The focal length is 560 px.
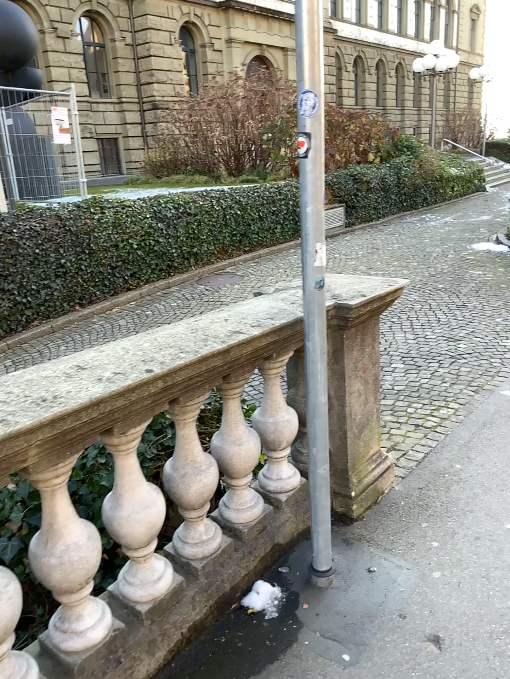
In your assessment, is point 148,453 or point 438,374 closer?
point 148,453

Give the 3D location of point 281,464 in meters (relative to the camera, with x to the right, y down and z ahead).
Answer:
(0.12, 0.58, 2.46)

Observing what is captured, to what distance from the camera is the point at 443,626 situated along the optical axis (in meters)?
1.99

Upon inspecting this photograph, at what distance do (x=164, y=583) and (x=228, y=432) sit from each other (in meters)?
0.56

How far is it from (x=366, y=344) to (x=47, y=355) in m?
1.50

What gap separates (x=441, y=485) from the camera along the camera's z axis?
2855 mm

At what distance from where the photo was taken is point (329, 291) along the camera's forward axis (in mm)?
2410

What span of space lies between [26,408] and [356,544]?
1.66 m

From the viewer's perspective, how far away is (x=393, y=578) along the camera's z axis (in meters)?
2.21

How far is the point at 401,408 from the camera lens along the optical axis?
12.6ft

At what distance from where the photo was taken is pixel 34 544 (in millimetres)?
1535

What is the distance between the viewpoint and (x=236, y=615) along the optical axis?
205cm

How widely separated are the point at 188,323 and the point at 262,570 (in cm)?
106

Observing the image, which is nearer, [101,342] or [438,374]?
[101,342]

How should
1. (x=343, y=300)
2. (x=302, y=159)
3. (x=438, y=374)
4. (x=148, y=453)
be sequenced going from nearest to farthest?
1. (x=302, y=159)
2. (x=148, y=453)
3. (x=343, y=300)
4. (x=438, y=374)

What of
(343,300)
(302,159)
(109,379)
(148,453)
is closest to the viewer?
(109,379)

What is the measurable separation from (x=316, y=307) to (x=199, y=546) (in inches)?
37.9

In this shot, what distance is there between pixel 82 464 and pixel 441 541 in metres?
1.54

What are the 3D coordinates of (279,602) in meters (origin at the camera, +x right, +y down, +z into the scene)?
(0.09, 1.00, 2.08)

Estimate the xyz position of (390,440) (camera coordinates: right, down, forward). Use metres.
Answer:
(0.82, 0.65, 3.38)

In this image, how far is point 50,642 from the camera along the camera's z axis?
1.62 metres

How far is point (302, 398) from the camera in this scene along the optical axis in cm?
254
